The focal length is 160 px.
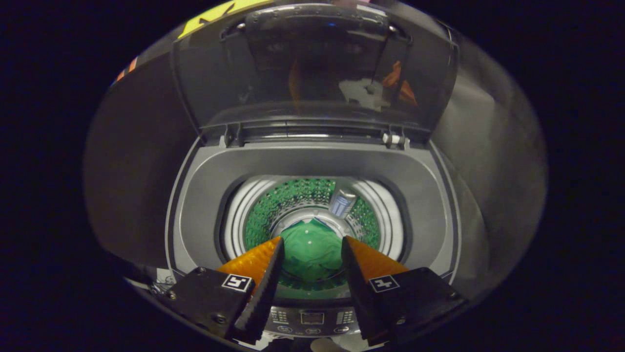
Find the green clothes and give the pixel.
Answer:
(313, 252)

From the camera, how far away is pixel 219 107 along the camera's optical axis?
0.18 m

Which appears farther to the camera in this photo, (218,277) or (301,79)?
(301,79)

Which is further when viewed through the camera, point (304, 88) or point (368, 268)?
point (304, 88)

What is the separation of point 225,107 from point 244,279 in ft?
0.78

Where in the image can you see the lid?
(313, 68)

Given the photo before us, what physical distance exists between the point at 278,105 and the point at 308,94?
1.75 inches

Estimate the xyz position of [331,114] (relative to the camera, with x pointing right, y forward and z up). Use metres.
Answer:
(0.021, 0.202, 0.102)

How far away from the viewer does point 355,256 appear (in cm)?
10.8

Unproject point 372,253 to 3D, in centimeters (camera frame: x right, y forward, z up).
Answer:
(4.6, 11.2, -7.2)

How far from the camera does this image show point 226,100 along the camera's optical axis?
17.1 cm

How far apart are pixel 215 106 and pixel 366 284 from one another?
284 mm

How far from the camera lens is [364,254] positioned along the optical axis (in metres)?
0.11

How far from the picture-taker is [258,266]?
8.9cm

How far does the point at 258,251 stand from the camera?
11.5 centimetres

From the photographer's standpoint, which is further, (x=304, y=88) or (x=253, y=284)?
(x=304, y=88)

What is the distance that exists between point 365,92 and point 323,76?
61mm

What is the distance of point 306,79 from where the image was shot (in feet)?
0.53

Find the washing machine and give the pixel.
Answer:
(313, 166)

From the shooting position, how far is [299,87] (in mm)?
169
